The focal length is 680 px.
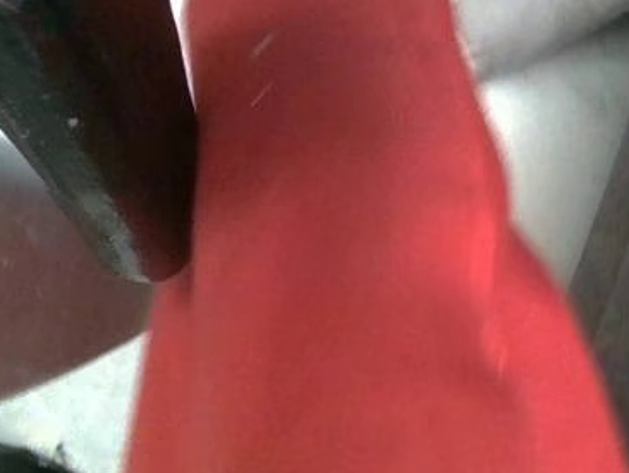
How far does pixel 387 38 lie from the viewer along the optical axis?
0.279ft

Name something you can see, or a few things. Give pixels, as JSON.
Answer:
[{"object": "red cloth", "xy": [341, 405]}]

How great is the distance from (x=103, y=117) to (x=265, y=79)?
28mm

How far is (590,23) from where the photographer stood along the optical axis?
0.663 meters

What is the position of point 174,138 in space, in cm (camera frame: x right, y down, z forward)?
(-1.5, -1.1, 7.6)

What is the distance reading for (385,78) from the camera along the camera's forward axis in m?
0.081

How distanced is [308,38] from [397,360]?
0.145 feet

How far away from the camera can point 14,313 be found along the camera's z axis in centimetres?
16.6

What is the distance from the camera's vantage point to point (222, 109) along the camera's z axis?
0.087 m

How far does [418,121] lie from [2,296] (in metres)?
0.122

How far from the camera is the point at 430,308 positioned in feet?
0.228

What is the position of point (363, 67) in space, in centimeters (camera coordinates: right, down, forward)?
(0.6, -2.1, 8.4)

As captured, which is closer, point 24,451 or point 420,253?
point 420,253

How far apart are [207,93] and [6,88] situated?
3.1 centimetres

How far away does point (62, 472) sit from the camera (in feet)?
2.063

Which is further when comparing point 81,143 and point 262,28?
point 262,28

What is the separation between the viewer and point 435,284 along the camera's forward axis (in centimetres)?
7.1

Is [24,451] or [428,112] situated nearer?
[428,112]
